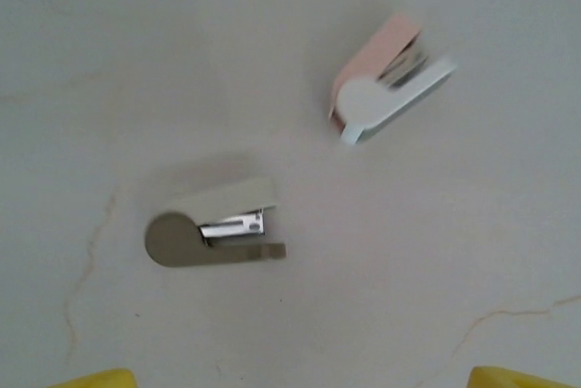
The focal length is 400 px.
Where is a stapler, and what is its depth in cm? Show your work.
Position in the image: (185, 233)
Endpoints: (146, 229), (263, 218)
Apparent size = √((263 − 146)² + (229 − 218)²) = 118 px
Real size ≈ 5.6 cm
Distance = focal length × real size / apparent size = 400 × 5.6 / 118 = 19.0 cm
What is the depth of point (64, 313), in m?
0.208
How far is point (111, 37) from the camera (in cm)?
21.2
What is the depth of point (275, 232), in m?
0.214
